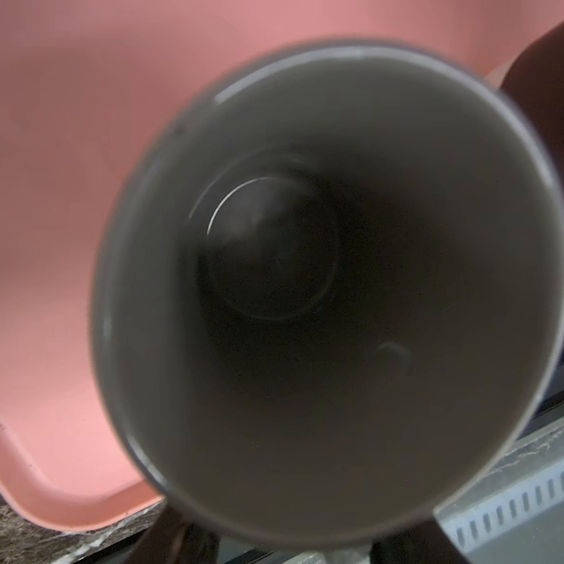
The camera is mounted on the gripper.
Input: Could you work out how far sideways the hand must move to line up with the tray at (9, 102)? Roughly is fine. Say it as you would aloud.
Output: Left eleven centimetres.
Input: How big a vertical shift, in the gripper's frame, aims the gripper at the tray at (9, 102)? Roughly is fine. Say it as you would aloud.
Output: Up nine centimetres.
